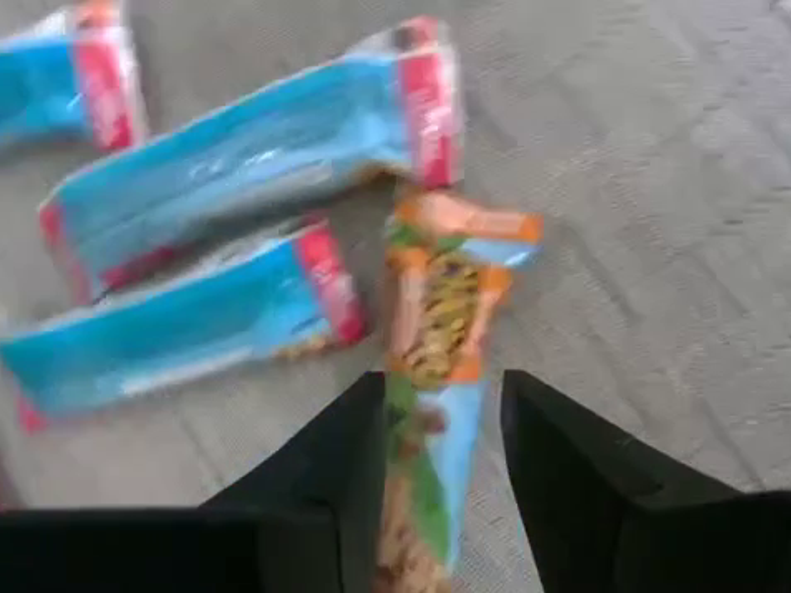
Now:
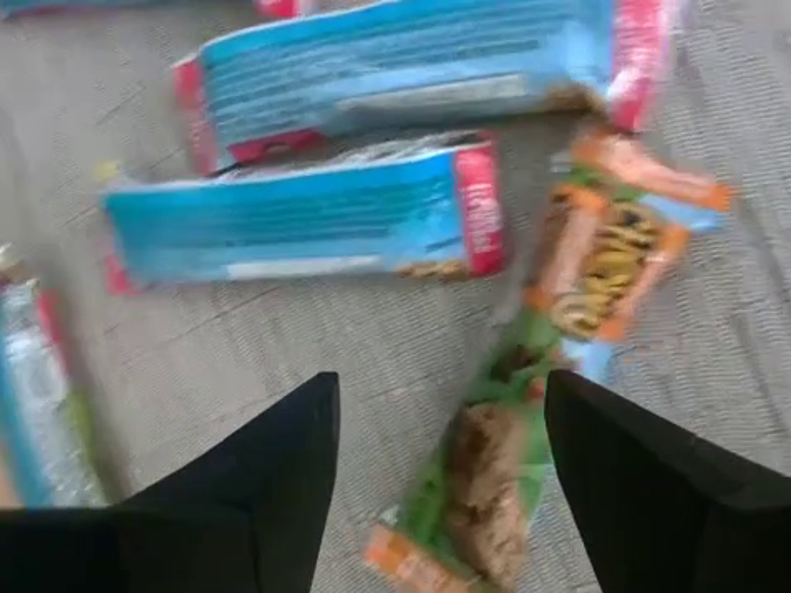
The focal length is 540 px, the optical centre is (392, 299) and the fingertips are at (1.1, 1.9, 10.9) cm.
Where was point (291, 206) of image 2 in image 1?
[163, 319]
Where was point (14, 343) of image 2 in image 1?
out of view
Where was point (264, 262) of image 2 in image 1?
[152, 375]
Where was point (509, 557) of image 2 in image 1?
out of view
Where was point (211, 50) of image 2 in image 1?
[63, 192]
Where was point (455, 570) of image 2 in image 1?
out of view
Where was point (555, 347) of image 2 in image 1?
[414, 402]
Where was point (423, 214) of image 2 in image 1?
[280, 301]
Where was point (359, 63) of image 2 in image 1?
[192, 178]
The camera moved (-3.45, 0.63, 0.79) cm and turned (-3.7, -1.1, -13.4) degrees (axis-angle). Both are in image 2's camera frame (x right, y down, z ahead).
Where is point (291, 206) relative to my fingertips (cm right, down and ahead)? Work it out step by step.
Same point in image 1: (163, 319)
Lens distortion: small
Corrected for the turn = (163, 319) rotated by (3.7, 1.1, 13.4) degrees = (180, 232)
Disparity in x = 180 - 291 = -111 px
Pixels from centre = 180 - 392 = -212 px
Depth = (focal length * move right - pixels from centre * move ahead) / disparity = (540 * (-3.45) - (-212) * 0.79) / (-111) = (-1863 - (-167.48)) / (-111) = -1695.52 / (-111) = 15.3 cm
Right of the camera = (x - centre x) * depth / focal length = (291 - 392) * 15.3 / 540 = -2.9 cm
Down from the camera = (y - centre y) * depth / focal length = (206 - 299) * 15.3 / 540 = -2.6 cm
Offset = (right, down, depth) - fingertips = (-2.9, -2.6, 15.3) - (1.1, 1.9, 10.9) = (-4.0, -4.5, 4.4) cm
Between the fingers? no
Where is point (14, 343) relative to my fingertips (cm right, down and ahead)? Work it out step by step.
Same point in image 1: out of view, so can't triangulate
Estimated depth ≈ 19.0 cm
Right of the camera ≈ -13.5 cm
Down from the camera ≈ 1.6 cm
Offset = (right, down, depth) - fingertips = (-13.5, 1.6, 19.0) - (1.1, 1.9, 10.9) = (-14.6, -0.3, 8.1) cm
Between the fingers? no
